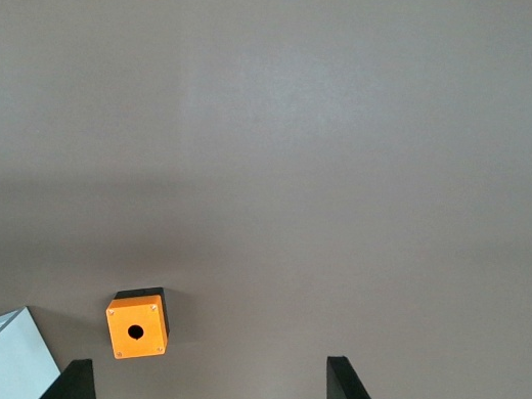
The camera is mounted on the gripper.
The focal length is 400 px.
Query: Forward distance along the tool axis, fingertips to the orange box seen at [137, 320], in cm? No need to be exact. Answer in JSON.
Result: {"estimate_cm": 38}
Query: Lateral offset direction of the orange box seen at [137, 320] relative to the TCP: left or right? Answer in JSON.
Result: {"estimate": "left"}
